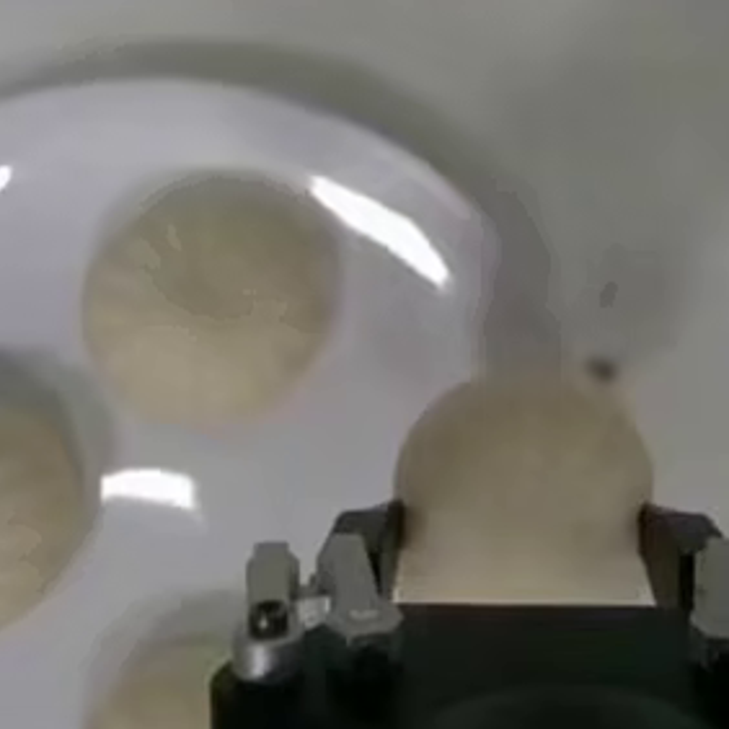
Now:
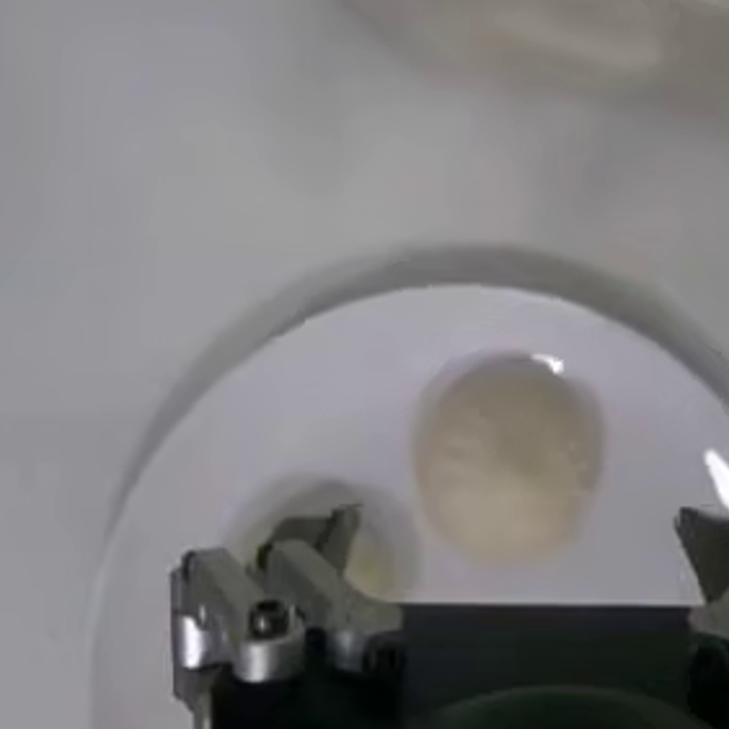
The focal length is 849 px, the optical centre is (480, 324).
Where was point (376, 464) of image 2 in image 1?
[45, 323]
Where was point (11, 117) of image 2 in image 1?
out of view
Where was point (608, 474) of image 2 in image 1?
[348, 317]
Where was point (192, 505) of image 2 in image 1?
out of view
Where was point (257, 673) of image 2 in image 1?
on the gripper
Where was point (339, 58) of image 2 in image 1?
out of view
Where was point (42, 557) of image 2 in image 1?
out of view
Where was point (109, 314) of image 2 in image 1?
out of view
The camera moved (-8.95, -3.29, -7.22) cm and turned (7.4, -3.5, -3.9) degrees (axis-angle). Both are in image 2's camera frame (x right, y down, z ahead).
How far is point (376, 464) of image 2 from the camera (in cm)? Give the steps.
Same point in image 1: (45, 323)
Lens distortion: small
Corrected for the turn = (45, 323) rotated by (-7.4, 3.5, 3.9) degrees = (104, 404)
Disparity in x = 104 - 376 = -272 px
Pixels from centre = 104 - 480 = -376 px
Depth = (focal length × move right - pixels from centre × move ahead) / disparity = (849 × (-8.95) - (-376) × (-7.22)) / (-272) = (-7598.55 - 2714.72) / (-272) = -10313.27 / (-272) = 37.9 cm
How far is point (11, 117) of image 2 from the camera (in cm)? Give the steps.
Same point in image 1: out of view, so can't triangulate
Depth ≈ 38.6 cm
